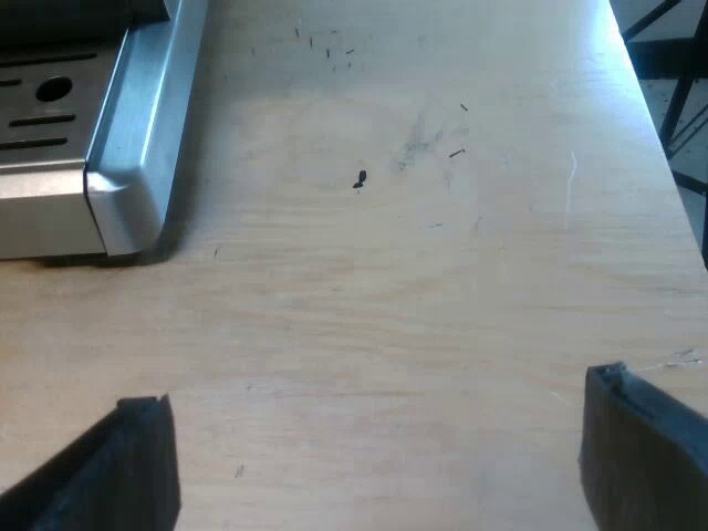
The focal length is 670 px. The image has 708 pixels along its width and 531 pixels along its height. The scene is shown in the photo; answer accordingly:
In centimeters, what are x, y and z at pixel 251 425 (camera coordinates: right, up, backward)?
(-4.9, -6.4, -29.4)

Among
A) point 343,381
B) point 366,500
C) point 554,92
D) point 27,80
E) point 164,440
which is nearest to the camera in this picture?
point 164,440

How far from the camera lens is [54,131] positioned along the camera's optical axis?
1.072 ft

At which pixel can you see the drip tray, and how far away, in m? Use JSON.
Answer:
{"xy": [68, 167], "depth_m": 0.311}

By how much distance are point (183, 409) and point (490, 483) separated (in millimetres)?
136

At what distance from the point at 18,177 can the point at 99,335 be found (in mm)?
81

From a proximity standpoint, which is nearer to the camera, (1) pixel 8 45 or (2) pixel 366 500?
(2) pixel 366 500

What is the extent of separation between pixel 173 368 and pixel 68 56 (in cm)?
17.9

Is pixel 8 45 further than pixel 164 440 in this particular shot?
Yes

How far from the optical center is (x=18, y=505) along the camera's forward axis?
0.075 metres

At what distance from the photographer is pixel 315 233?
352mm

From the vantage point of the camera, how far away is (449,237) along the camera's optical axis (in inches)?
13.53

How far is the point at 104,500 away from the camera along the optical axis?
0.085 meters

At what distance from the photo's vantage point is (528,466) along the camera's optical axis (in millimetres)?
274

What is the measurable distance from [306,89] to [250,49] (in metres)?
0.058

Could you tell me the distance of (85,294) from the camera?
341 millimetres

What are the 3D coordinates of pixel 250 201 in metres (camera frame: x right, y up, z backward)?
(-0.062, 0.041, -0.369)

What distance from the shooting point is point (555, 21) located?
43.4 cm
